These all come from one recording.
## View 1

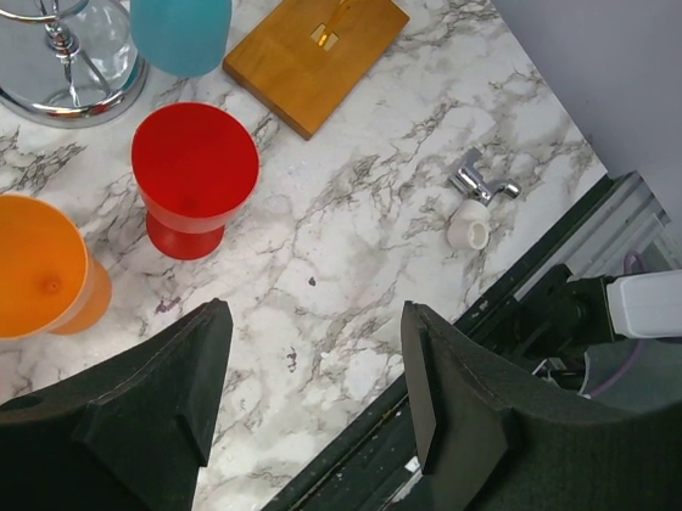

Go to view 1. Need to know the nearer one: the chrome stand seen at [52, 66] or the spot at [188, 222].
spot at [188, 222]
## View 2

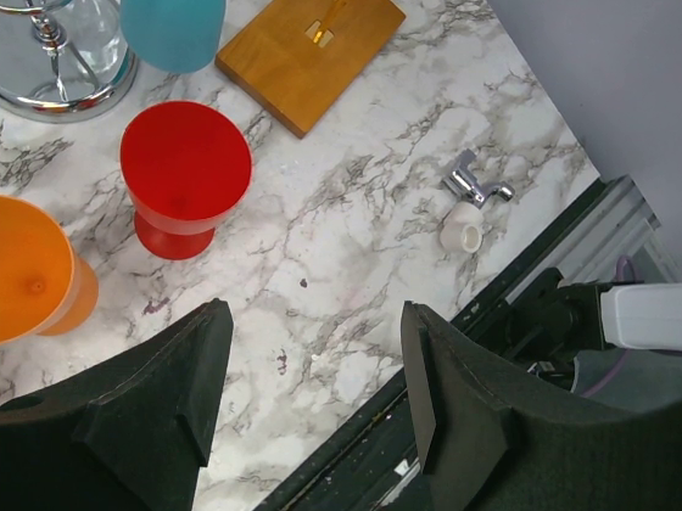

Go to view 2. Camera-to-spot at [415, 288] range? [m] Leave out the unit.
0.547
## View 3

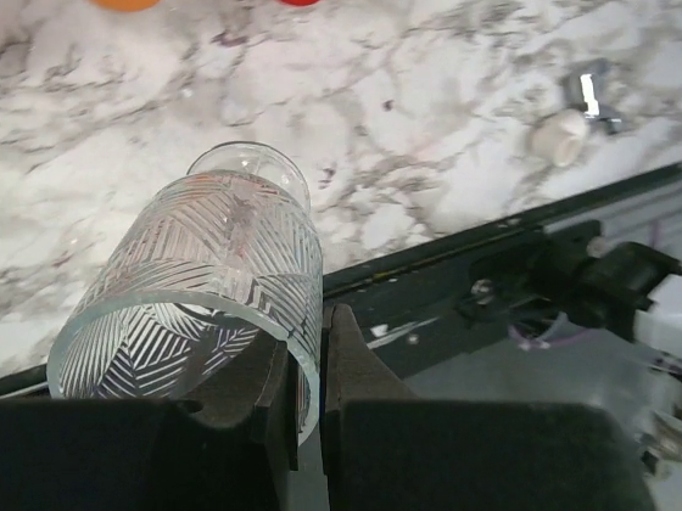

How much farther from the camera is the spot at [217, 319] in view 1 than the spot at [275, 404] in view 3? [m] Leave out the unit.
0.064
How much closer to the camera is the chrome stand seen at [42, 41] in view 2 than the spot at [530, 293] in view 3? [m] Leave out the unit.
0.145
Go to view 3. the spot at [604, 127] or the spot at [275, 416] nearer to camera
spot at [275, 416]
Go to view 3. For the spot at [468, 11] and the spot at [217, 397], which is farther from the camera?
spot at [468, 11]
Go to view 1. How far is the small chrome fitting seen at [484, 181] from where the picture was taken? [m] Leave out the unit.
0.571
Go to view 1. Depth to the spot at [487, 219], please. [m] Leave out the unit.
0.554
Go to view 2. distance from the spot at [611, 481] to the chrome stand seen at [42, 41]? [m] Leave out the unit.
0.518
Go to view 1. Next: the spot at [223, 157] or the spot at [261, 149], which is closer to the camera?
spot at [223, 157]
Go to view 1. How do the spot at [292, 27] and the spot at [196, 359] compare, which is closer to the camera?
spot at [196, 359]
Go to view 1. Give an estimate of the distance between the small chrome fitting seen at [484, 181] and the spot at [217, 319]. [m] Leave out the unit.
0.493
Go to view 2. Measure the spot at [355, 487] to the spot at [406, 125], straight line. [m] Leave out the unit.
0.408
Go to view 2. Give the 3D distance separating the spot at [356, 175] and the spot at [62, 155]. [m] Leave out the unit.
0.294
